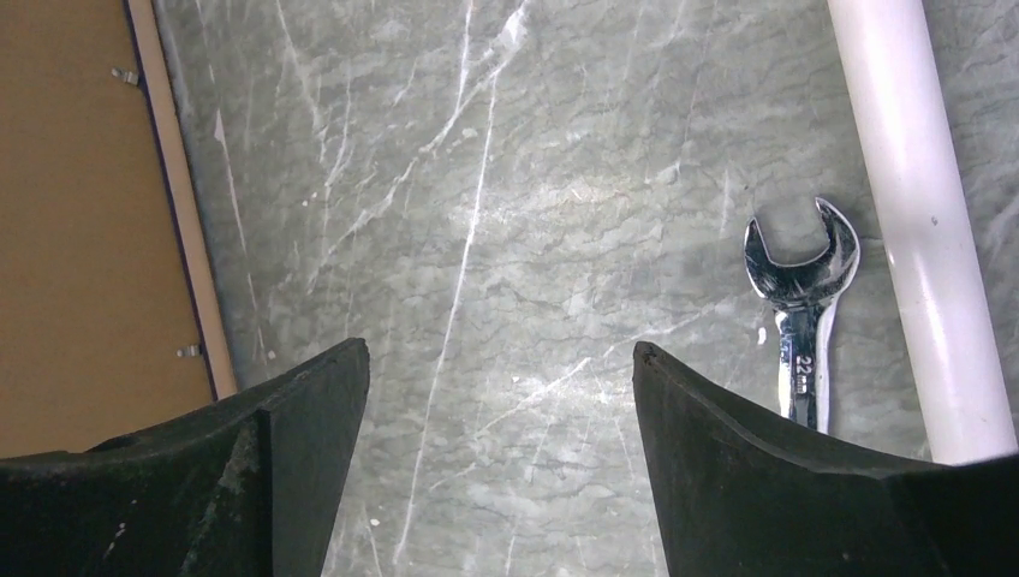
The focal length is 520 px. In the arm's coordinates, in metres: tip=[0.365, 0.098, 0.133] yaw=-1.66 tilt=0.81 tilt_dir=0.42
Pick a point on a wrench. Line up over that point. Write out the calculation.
Wrench: pixel (800, 287)
Going straight down, the gripper lands at: (623, 283)
Offset right in the image ≈ 0.078 m
Offset up in the image ≈ 0.006 m
Image right, in the arm's axes = (cos(yaw), sin(yaw)) = (cos(-1.66), sin(-1.66)) = (-0.089, -0.996)
Image up, in the arm's axes = (-sin(yaw), cos(yaw)) = (0.996, -0.089)
Move = offset right · image right + offset up · image up = 0.078 · (-0.089, -0.996) + 0.006 · (0.996, -0.089) = (-0.001, -0.078) m
Target = tip + move = (0.365, 0.098) + (-0.001, -0.078) = (0.364, 0.020) m
Distance to move = √((-0.001)² + (-0.078)²) = 0.078 m
Lined up already (within 0.02 m)? 0.078 ≥ 0.02, so no
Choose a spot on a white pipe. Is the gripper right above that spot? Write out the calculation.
White pipe: pixel (882, 36)
Going straight down, the gripper lands at: (623, 283)
Offset right in the image ≈ 0.094 m
Offset up in the image ≈ 0.096 m
Image right, in the arm's axes = (cos(yaw), sin(yaw)) = (cos(-1.66), sin(-1.66)) = (-0.089, -0.996)
Image up, in the arm's axes = (-sin(yaw), cos(yaw)) = (0.996, -0.089)
Move = offset right · image right + offset up · image up = 0.094 · (-0.089, -0.996) + 0.096 · (0.996, -0.089) = (0.087, -0.102) m
Target = tip + move = (0.365, 0.098) + (0.087, -0.102) = (0.452, -0.004) m
Distance to move = √(0.087² + (-0.102)²) = 0.134 m
Lined up (within 0.02 m)? 0.134 ≥ 0.02, so no
